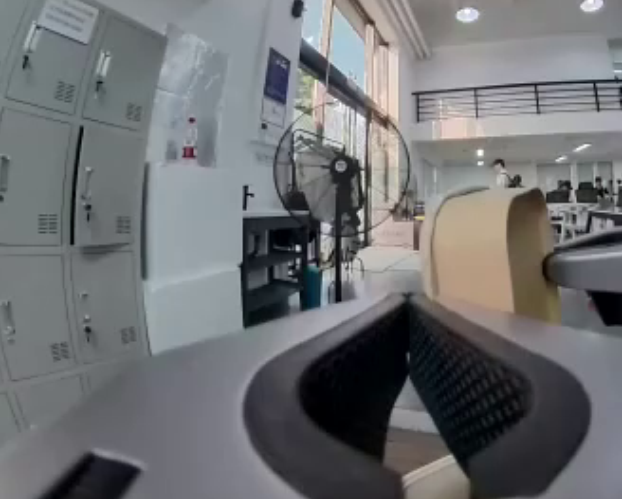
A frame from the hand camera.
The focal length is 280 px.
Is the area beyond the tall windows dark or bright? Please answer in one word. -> Bright
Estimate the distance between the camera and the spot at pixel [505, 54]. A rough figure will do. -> 417 cm.
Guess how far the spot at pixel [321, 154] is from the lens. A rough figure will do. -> 284 cm.
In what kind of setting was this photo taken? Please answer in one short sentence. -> It was taken indoors, in a bright room with white walls, large windows and an upper level with a railing.
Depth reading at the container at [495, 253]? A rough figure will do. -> 13 cm.
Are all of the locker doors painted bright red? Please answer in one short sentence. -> No, the locker doors are grey.
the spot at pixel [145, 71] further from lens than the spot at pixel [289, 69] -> Nope.
